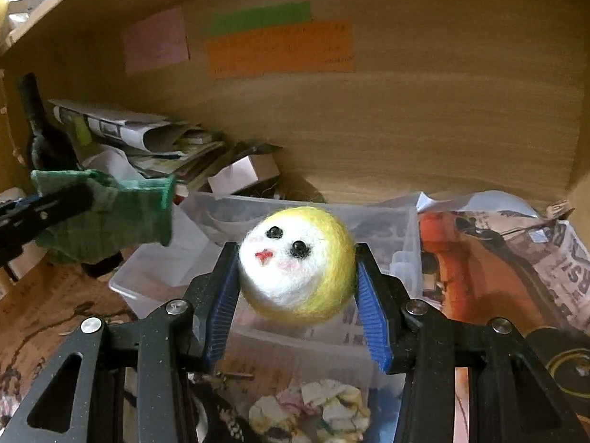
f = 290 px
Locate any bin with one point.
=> 398,246
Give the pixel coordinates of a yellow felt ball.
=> 298,262
